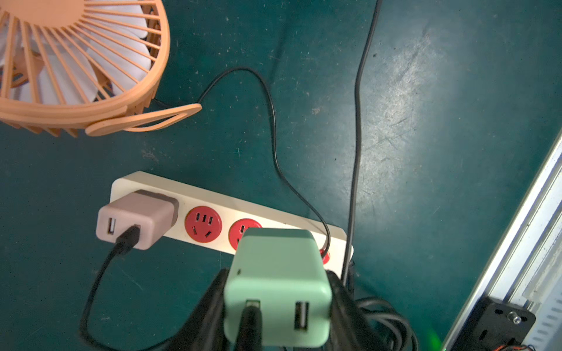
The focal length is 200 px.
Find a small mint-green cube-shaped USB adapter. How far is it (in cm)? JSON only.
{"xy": [278, 275], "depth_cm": 7.6}
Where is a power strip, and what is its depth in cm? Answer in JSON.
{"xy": [229, 208], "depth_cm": 19.1}
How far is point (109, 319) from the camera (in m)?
0.245
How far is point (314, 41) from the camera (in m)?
0.189
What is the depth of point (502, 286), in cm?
24.6
